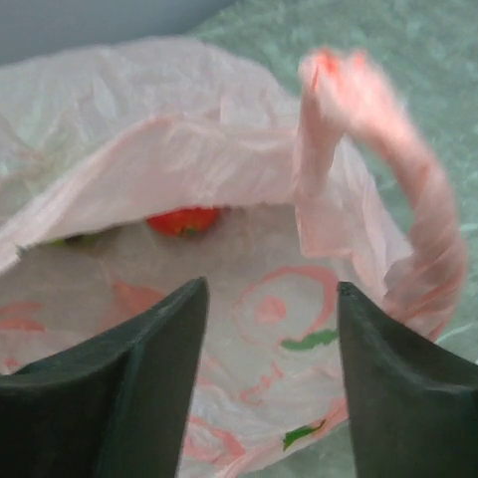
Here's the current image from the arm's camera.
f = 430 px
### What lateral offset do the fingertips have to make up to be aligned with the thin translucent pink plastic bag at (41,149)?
12.8 cm left

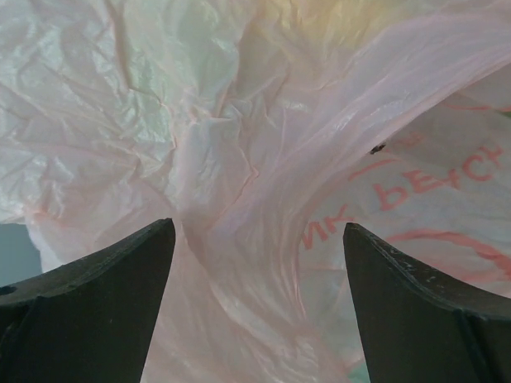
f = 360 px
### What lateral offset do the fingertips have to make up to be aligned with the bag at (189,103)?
2.8 cm left

